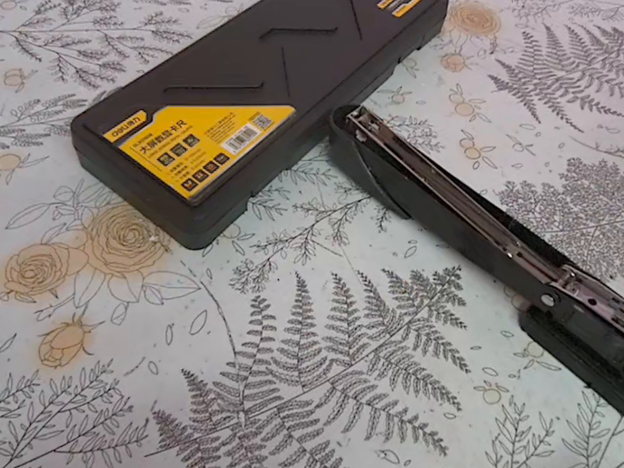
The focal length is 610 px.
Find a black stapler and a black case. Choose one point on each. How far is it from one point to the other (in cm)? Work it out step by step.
Black stapler: at (602, 309), depth ≈ 27.8 cm
Black case: at (263, 94), depth ≈ 33.6 cm
Difference in the image plane ≈ 19.2 cm
Depth difference = 33.6 − 27.8 = 5.8 cm
Straight-line distance = √(difference in the image plane² + depth difference²) = √(19.2² + 5.8²) = 20.1 cm
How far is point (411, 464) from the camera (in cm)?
25.0
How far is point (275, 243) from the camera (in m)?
0.31
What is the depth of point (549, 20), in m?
0.47
